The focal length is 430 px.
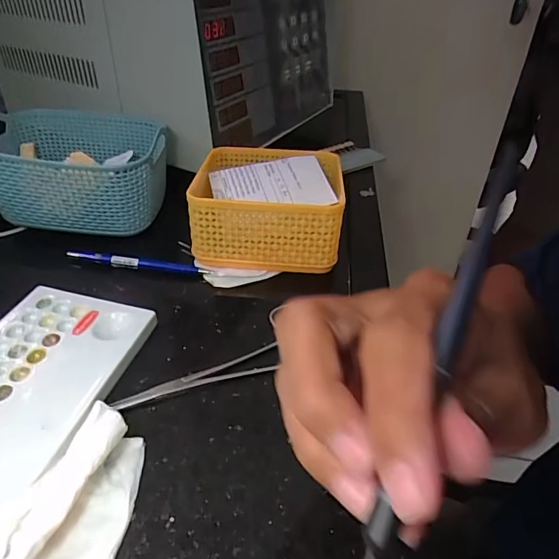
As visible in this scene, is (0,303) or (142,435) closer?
(142,435)

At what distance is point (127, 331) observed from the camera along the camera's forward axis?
0.900ft

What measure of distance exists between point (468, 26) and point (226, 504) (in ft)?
3.185

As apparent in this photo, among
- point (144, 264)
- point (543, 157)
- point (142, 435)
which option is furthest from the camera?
point (543, 157)

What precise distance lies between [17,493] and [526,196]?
1288mm

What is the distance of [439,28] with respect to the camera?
819 mm

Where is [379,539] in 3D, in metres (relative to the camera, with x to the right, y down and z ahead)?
(0.023, 0.061, 0.105)

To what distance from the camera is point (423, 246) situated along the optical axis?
1.233 meters

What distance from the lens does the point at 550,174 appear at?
113.9 cm

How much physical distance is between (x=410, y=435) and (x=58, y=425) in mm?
191

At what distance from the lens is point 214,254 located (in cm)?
36.6

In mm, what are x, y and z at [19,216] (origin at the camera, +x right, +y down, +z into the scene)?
(-245, -59, 391)

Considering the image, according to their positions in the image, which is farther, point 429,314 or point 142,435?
point 142,435

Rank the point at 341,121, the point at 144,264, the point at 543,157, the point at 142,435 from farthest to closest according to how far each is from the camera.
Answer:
1. the point at 543,157
2. the point at 341,121
3. the point at 144,264
4. the point at 142,435

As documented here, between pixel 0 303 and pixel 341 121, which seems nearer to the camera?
pixel 0 303

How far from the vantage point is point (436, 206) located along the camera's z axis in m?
1.167

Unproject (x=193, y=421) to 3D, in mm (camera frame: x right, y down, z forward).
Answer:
(-48, 78, 239)

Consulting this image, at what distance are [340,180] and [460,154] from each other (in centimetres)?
82.4

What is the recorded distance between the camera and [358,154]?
567 millimetres

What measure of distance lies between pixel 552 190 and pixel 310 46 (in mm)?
880

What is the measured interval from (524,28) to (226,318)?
2.899 ft

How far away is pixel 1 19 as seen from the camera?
49.9cm

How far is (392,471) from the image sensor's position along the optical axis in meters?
0.104
